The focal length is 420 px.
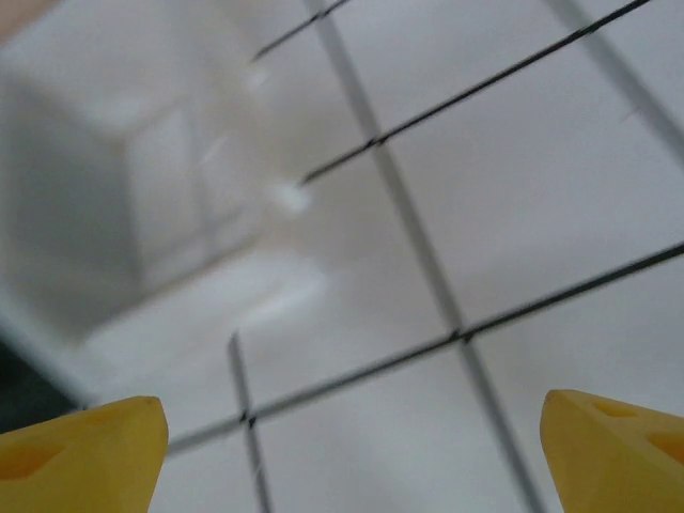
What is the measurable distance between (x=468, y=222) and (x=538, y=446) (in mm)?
86

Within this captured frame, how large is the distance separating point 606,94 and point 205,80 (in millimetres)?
214

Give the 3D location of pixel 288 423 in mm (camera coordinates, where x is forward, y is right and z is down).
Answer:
(179, -23, 69)

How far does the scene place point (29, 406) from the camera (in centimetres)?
18.7

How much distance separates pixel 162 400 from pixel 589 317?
191 millimetres

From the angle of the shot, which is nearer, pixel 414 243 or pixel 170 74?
pixel 414 243

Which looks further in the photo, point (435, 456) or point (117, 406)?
point (435, 456)

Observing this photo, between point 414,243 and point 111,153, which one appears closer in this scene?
point 414,243

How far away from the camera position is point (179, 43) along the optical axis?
0.231m

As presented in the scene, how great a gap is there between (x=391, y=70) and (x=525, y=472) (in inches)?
7.35

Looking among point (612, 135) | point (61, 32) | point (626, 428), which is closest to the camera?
point (626, 428)

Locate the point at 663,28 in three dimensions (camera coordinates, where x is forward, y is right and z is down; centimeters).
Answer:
(16.7, 12.8, -9.3)

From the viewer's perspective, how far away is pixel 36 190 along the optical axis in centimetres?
19.8

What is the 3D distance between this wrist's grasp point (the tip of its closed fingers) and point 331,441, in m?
0.086

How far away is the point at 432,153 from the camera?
190 mm

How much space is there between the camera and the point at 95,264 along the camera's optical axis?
0.210 metres

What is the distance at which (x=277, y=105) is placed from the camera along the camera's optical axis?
9.31 inches

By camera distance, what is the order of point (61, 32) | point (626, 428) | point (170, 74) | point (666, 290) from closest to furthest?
point (626, 428), point (666, 290), point (61, 32), point (170, 74)

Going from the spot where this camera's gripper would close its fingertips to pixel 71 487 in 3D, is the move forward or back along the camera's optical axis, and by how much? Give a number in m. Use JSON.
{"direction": "back", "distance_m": 0.030}

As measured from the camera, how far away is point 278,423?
0.180 m

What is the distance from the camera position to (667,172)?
0.152m

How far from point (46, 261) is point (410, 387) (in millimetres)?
166

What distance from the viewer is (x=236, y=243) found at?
0.705 ft

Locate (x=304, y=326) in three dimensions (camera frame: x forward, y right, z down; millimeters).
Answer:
(189, -17, 29)

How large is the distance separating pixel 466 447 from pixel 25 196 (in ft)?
0.708

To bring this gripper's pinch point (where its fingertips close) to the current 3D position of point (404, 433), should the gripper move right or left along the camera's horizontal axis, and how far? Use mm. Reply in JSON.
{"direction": "right", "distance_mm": 22}

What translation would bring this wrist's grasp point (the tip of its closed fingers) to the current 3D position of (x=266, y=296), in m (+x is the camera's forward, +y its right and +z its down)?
(0.068, -0.031, -0.021)
